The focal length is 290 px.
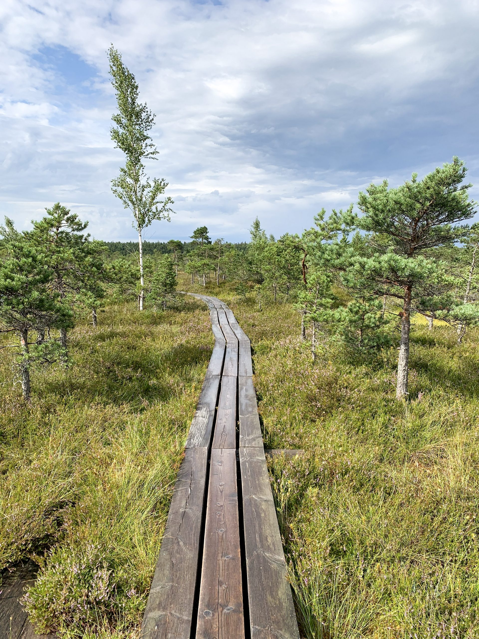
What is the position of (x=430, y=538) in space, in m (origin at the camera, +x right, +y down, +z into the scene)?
(2.03, 2.33, 3.11)

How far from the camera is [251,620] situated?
2336 millimetres

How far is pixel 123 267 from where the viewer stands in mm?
8688

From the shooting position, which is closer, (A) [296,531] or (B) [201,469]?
(A) [296,531]

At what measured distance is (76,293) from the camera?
7480mm

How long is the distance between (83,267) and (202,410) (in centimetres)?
478

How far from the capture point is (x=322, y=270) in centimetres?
942

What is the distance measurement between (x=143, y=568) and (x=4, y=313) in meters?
4.33

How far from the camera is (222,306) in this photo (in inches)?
842

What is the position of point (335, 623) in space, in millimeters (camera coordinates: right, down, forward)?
(777, 2465, 2379)

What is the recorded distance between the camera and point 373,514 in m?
3.46

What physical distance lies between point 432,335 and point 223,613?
1322 cm

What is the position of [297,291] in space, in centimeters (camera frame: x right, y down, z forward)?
(297, -146, 1508)

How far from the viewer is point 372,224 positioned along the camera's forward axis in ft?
18.5

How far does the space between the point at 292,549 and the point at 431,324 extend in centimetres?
1619

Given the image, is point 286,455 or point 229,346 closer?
point 286,455

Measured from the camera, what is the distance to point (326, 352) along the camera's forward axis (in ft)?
30.4

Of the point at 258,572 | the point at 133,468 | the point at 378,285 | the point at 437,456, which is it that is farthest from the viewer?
the point at 378,285

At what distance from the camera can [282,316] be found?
17.0 meters

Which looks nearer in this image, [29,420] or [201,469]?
[201,469]

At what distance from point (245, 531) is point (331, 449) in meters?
1.96

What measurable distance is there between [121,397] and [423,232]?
700 cm

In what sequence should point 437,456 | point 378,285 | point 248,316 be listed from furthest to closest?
point 248,316 → point 378,285 → point 437,456
